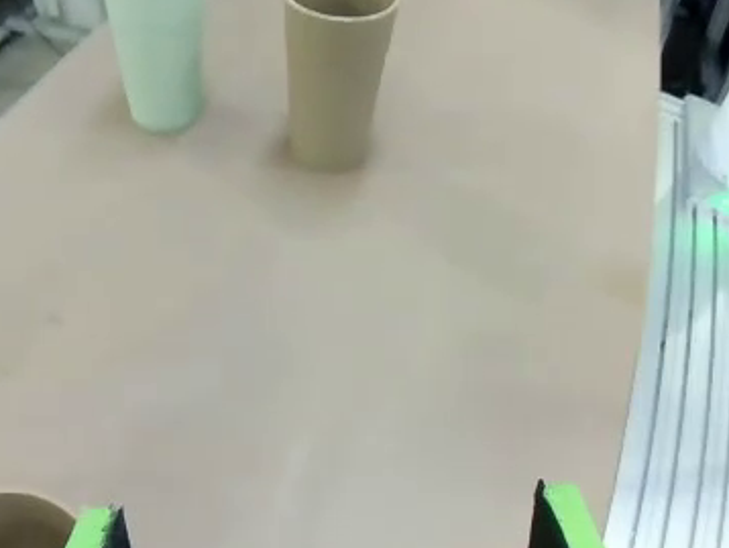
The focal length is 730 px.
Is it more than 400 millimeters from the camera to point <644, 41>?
yes
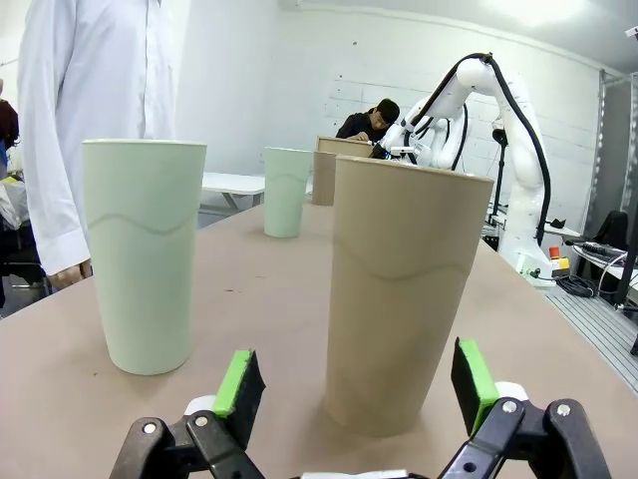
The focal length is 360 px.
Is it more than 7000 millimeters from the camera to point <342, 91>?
no
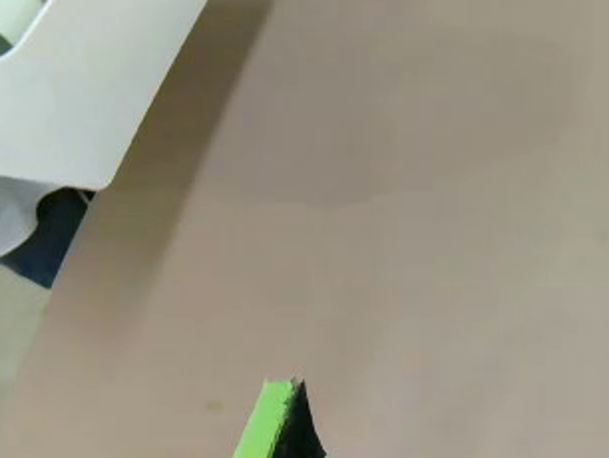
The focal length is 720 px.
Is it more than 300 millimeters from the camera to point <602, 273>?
yes
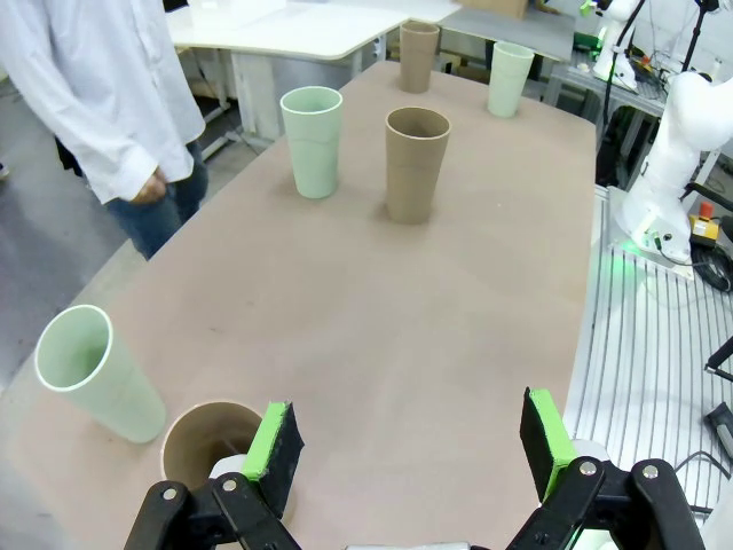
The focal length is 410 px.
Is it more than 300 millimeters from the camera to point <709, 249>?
yes
